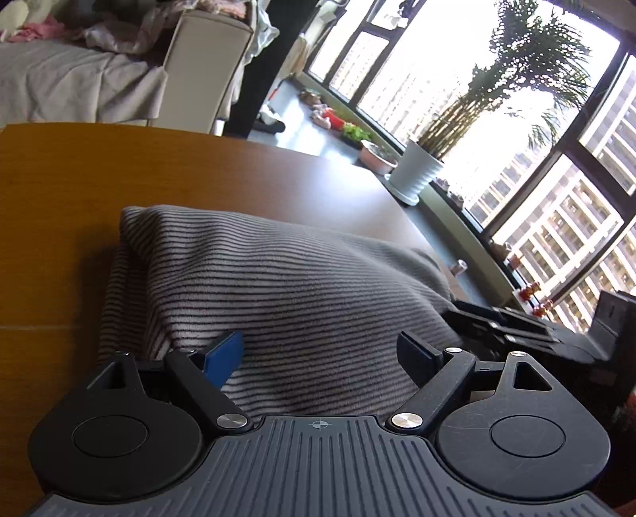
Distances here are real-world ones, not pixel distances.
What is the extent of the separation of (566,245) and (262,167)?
6.667 ft

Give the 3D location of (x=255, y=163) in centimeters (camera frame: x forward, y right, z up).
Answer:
(34.0, -7.6, 11.9)

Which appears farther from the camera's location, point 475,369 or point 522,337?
point 522,337

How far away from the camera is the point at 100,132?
239mm

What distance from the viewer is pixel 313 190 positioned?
362mm

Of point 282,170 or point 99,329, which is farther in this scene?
point 282,170

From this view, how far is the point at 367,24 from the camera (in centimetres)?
257.6

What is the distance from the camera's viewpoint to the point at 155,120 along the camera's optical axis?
2.492ft

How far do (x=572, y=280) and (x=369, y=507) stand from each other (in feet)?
7.016

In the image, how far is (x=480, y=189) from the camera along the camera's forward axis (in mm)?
1885

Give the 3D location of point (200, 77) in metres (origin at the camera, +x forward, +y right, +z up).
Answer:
(0.729, -0.359, 0.565)

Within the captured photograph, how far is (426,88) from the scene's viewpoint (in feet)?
7.153

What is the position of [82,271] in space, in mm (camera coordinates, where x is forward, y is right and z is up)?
(147, -153, -5)

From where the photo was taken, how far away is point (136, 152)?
0.810ft

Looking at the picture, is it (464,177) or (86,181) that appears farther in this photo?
(464,177)

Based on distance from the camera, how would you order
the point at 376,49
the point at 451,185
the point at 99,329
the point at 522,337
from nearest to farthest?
the point at 99,329 < the point at 522,337 < the point at 451,185 < the point at 376,49

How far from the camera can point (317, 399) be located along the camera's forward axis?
135 mm

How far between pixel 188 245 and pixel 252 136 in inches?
66.27

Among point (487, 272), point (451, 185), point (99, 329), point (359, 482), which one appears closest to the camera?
point (359, 482)

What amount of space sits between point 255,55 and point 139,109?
584mm

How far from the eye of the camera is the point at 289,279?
0.160 metres

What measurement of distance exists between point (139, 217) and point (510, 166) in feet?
7.141

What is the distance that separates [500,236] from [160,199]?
7.049 feet
